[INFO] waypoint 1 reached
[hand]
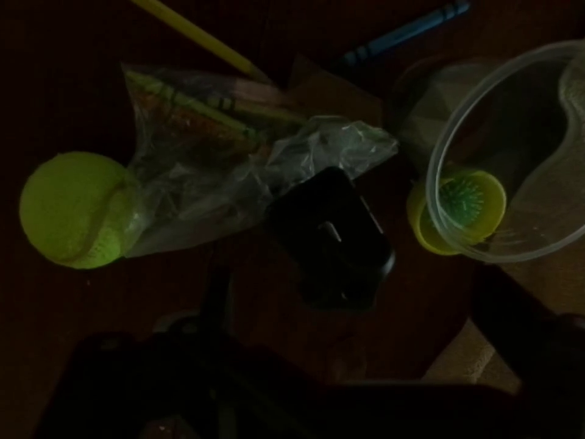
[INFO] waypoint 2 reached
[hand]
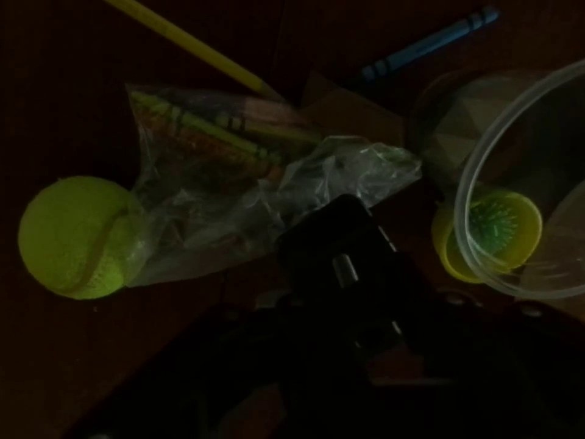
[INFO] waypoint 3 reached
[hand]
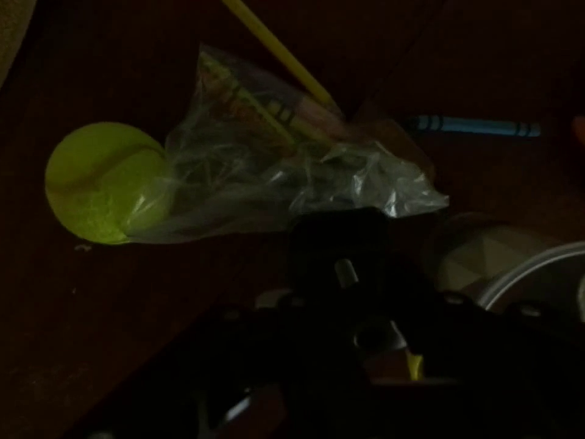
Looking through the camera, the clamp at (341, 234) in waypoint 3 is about 0.196m away.
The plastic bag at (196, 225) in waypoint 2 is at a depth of 0.211m.
